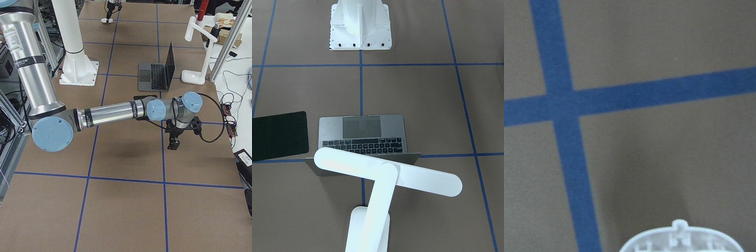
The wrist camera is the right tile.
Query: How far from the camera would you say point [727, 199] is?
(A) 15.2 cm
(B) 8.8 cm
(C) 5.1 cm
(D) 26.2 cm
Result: (A) 15.2 cm
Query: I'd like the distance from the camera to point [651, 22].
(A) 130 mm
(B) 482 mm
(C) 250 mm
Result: (A) 130 mm
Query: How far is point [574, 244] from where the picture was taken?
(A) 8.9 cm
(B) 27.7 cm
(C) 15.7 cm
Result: (C) 15.7 cm
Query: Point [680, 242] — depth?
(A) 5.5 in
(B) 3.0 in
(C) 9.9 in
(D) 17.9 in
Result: (A) 5.5 in
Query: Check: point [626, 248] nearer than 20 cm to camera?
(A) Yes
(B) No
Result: (A) Yes
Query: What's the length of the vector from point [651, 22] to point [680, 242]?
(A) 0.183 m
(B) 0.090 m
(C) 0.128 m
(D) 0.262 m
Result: (B) 0.090 m
